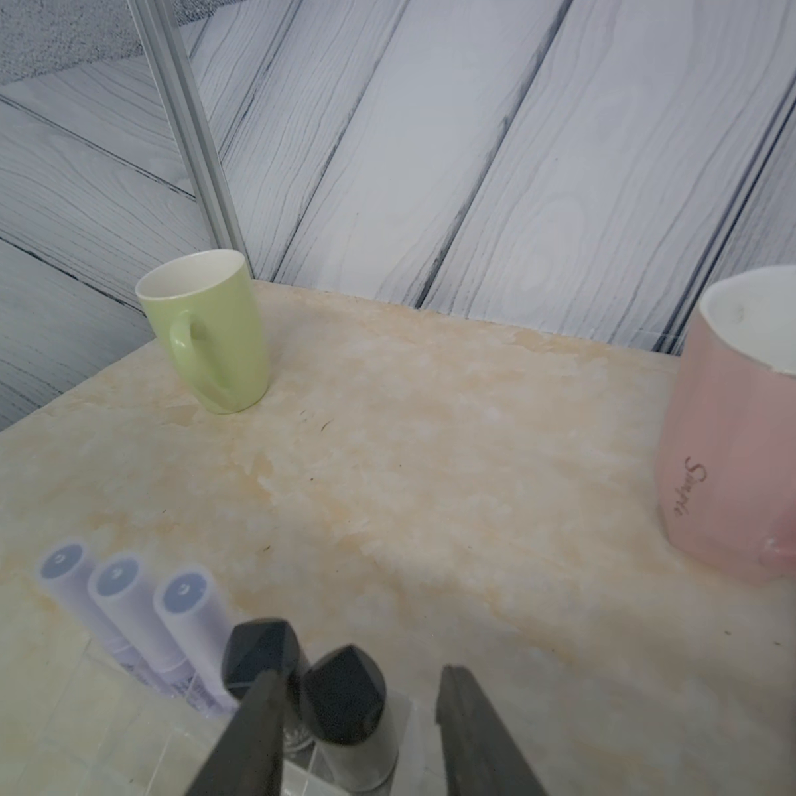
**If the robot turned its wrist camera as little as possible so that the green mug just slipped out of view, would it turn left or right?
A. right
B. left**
A

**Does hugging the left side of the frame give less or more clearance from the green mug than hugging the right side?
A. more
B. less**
B

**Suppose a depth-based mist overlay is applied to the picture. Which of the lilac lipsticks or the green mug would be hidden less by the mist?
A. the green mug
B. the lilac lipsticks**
B

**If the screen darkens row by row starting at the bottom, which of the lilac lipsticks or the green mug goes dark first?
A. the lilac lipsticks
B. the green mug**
A

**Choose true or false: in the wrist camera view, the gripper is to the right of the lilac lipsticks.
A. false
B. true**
B

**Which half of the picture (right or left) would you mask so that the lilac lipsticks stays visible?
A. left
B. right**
B

